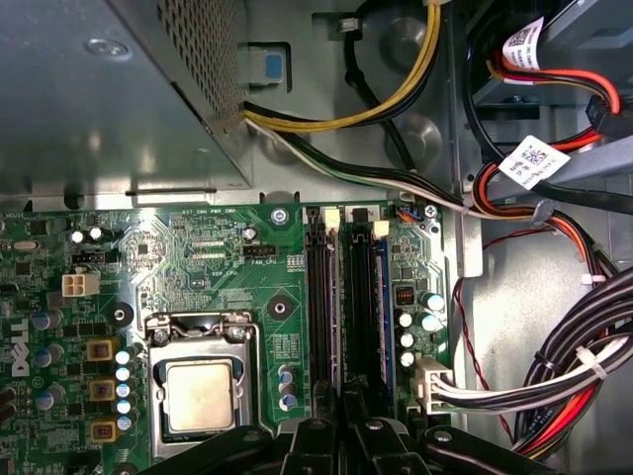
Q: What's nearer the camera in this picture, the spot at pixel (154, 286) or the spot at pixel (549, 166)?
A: spot at pixel (549, 166)
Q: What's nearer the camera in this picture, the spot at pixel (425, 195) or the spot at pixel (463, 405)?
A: spot at pixel (463, 405)
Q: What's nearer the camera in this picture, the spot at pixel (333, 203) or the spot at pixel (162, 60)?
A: spot at pixel (162, 60)
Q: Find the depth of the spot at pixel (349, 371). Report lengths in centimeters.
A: 17.7
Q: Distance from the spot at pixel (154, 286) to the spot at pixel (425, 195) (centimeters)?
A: 13.4
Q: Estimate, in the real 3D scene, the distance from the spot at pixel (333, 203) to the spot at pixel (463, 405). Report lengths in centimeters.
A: 10.0
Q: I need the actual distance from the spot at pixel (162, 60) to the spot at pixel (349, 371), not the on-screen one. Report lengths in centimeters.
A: 14.8
